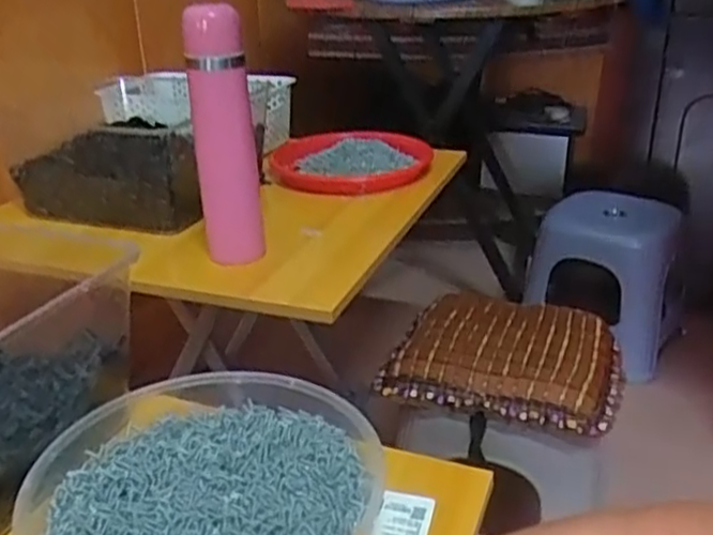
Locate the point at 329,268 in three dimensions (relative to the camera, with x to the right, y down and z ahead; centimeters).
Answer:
(-4.4, 0.1, 117.4)

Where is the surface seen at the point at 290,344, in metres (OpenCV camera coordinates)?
(-0.123, 0.143, 1.363)

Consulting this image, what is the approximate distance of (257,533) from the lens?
0.463 m

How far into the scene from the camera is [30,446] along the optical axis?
0.484 meters

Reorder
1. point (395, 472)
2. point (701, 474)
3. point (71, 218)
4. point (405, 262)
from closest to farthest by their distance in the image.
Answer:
point (395, 472) < point (71, 218) < point (701, 474) < point (405, 262)

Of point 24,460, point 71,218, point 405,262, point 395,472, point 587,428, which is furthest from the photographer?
point 405,262

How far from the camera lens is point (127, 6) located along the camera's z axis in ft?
4.501

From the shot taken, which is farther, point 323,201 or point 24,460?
point 323,201

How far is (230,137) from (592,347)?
569 mm

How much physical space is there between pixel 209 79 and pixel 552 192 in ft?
6.633

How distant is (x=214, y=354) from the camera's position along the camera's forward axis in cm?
113.4

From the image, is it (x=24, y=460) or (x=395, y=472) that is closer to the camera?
(x=24, y=460)

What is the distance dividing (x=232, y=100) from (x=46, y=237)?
40.6 cm

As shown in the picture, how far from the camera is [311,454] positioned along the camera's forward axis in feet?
1.701

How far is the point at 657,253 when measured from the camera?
1.462 m

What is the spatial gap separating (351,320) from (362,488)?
1.372m

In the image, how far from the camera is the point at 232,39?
30.27 inches

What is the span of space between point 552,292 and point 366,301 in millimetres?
465

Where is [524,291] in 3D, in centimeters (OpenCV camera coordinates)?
(43.3, 6.2, 187.9)

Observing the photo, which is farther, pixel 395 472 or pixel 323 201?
pixel 323 201

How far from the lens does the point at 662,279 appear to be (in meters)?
1.489

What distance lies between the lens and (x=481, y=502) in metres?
0.532

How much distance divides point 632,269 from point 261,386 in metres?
1.098
